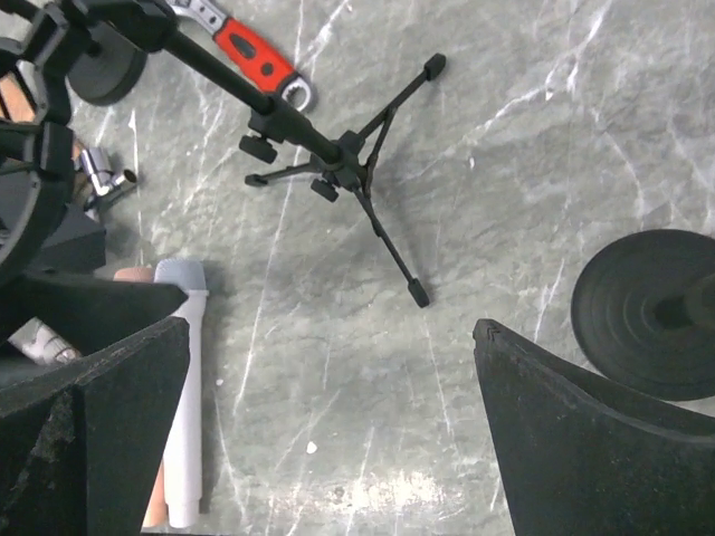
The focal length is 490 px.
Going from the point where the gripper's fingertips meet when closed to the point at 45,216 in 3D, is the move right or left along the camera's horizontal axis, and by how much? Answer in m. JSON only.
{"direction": "left", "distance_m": 0.100}

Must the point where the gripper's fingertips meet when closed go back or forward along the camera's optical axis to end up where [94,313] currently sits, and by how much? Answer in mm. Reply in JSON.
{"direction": "forward", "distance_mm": 128}

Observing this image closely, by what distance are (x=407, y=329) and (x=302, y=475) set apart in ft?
0.499

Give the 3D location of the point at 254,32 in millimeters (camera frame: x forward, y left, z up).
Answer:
(449, 97, 220)

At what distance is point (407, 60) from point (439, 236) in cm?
15.2

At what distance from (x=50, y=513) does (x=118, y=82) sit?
529 millimetres

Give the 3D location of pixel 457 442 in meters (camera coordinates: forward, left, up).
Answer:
(0.360, -0.074, -0.129)

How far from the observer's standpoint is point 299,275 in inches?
16.60

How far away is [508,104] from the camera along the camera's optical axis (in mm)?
370

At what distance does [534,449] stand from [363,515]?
0.323 metres

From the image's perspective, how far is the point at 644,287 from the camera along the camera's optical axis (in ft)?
1.024

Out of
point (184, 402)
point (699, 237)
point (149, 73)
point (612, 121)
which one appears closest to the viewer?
point (699, 237)

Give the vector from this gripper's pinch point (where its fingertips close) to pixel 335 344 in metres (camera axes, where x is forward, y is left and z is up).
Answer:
(0.254, 0.009, -0.045)

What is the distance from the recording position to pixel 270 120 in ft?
0.849

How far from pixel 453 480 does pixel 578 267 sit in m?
0.179

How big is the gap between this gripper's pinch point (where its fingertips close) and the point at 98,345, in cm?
20.2

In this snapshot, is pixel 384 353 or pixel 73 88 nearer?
pixel 384 353

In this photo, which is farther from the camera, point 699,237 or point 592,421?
point 699,237

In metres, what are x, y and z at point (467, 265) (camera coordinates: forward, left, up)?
(0.370, -0.083, 0.002)

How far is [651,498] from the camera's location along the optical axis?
62 millimetres

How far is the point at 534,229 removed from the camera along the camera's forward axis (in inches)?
13.97

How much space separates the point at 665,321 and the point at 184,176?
16.64 inches

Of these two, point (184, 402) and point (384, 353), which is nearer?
point (384, 353)

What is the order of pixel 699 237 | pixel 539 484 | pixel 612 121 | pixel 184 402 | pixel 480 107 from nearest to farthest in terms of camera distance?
1. pixel 539 484
2. pixel 699 237
3. pixel 612 121
4. pixel 480 107
5. pixel 184 402

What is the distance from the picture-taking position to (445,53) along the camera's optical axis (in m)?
0.392

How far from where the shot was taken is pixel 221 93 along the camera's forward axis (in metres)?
0.473

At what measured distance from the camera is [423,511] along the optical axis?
364 mm
